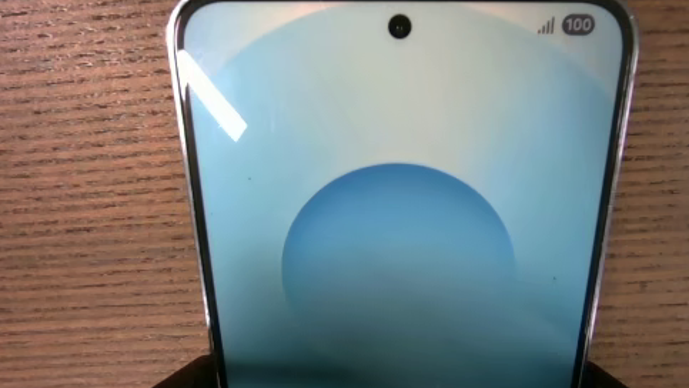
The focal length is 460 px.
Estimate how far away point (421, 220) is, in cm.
7.8
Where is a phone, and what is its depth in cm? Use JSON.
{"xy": [404, 113], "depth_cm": 7.2}
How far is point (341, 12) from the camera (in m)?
0.07
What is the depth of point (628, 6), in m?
0.07
